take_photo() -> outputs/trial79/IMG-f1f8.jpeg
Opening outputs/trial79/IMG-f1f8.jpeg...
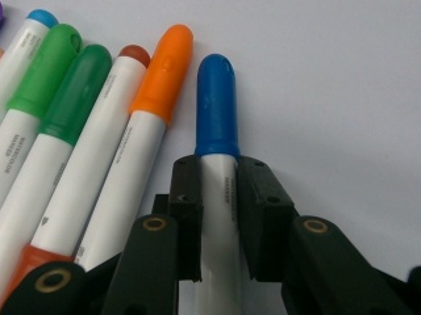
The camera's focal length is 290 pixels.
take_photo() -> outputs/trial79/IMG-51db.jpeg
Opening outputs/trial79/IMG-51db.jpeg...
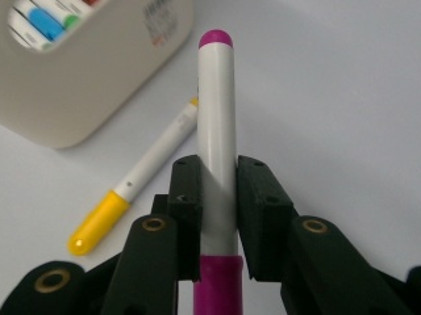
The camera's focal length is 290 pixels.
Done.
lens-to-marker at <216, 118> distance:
9.9 cm
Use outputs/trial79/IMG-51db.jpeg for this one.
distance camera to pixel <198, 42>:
24.1 cm
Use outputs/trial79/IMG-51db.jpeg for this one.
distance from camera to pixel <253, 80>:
22.2 cm
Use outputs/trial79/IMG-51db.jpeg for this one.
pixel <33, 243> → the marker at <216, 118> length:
17.4 cm
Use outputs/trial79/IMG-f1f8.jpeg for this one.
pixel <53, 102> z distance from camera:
11.2 cm
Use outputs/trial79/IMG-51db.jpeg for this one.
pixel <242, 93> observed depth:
21.9 cm
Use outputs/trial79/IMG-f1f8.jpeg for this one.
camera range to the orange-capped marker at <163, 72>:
11.9 cm
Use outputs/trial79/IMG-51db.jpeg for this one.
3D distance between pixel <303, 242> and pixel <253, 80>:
17.7 cm
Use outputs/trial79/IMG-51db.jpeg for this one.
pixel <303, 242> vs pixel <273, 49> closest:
pixel <303, 242>
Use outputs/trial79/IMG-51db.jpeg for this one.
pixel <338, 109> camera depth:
20.7 cm
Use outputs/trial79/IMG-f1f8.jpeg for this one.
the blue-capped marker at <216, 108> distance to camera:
9.6 cm
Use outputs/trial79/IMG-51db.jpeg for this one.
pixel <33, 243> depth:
19.2 cm
